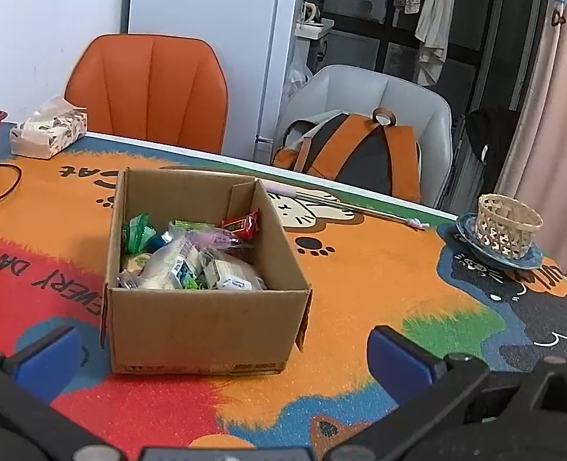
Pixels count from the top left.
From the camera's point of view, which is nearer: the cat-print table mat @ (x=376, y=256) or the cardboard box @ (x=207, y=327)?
The cardboard box

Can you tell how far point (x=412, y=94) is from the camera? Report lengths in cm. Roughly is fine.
108 cm

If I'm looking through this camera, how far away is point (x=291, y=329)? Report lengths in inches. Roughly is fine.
13 in

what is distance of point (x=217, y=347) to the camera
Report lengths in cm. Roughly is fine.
33 cm

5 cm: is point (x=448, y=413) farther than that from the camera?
Yes

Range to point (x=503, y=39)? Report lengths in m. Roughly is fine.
2.71 m

